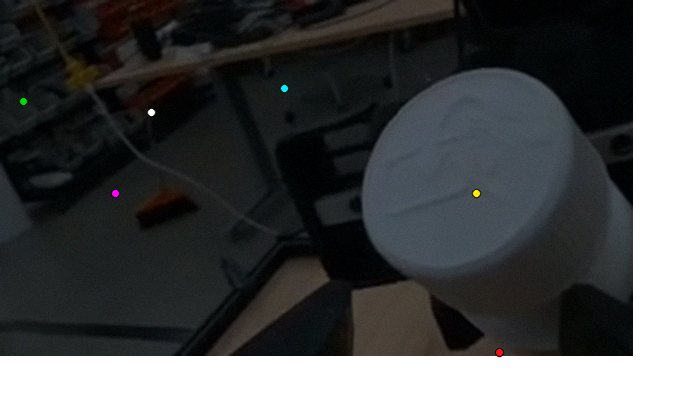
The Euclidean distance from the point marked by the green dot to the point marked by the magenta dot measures 2.2 ft.
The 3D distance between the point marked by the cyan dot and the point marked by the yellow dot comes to 13.7 ft.
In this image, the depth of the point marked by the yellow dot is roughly 0.3 ft.
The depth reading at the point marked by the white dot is 15.0 ft.
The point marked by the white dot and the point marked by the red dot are 13.8 ft apart.
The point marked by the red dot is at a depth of 2.0 ft.
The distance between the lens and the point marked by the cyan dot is 13.9 ft.
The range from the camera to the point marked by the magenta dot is 13.5 ft.
